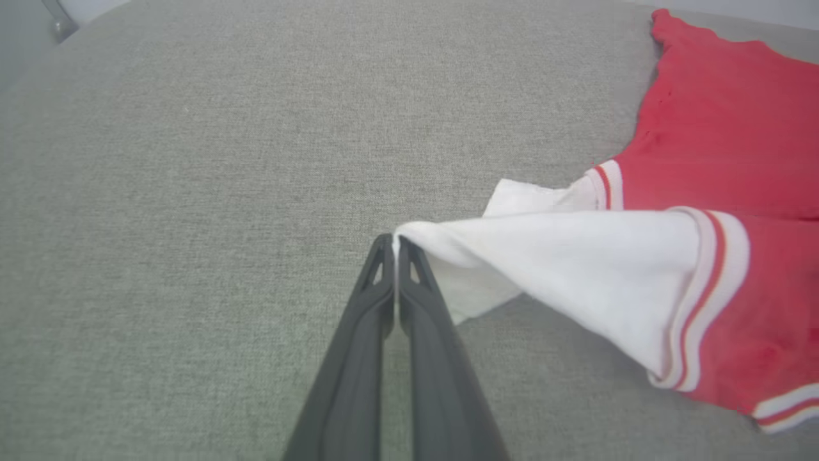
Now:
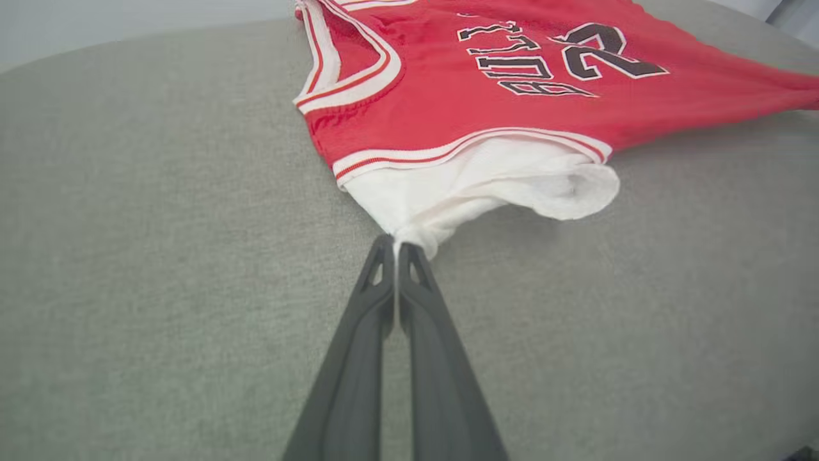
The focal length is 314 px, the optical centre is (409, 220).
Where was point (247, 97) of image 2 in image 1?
[371, 53]
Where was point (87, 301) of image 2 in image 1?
[197, 221]
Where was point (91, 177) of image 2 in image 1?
[214, 103]
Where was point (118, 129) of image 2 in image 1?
[243, 63]
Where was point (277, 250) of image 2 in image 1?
[394, 210]
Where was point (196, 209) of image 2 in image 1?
[315, 152]
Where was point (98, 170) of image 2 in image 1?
[222, 98]
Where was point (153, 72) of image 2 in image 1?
[280, 16]
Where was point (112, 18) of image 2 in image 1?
out of view
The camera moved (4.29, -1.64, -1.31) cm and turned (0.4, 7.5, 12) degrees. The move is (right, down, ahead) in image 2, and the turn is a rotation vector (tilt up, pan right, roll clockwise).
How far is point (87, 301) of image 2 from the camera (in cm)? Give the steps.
Same point in image 1: (197, 221)
Lens distortion: too large to triangulate
Depth by eye ≈ 15.0 cm
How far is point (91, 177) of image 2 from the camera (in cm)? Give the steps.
Same point in image 1: (214, 103)
Lens distortion: too large to triangulate
Depth by eye ≈ 19.5 cm
